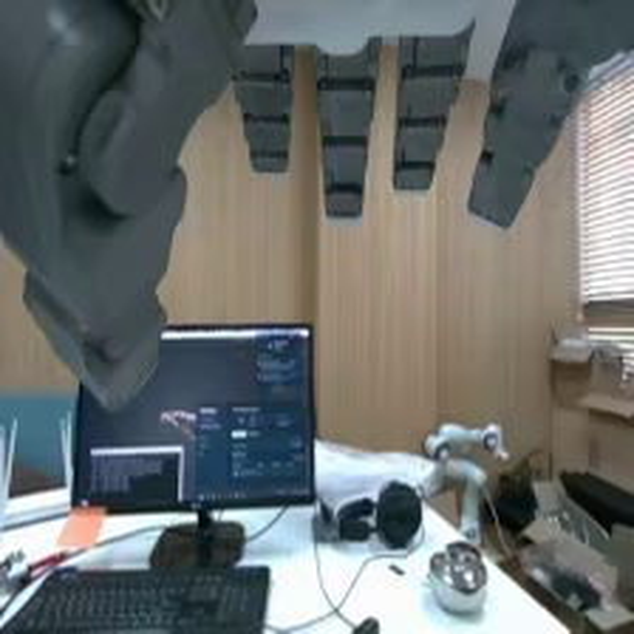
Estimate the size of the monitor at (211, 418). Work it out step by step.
True size: about 54.5 cm
Edges: (77, 418), (312, 418)
Size in the image = 312 - 77 = 235 px
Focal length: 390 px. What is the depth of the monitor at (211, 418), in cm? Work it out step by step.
Distance = focal length * true size / size in the image = 390 * 54.5 / 235 = 90.4 cm
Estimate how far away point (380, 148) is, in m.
2.653
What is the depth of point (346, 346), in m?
2.533
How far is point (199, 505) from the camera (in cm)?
89.2
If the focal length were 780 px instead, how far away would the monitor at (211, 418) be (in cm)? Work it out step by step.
Distance = focal length * true size / size in the image = 780 * 54.5 / 235 = 180.9 cm
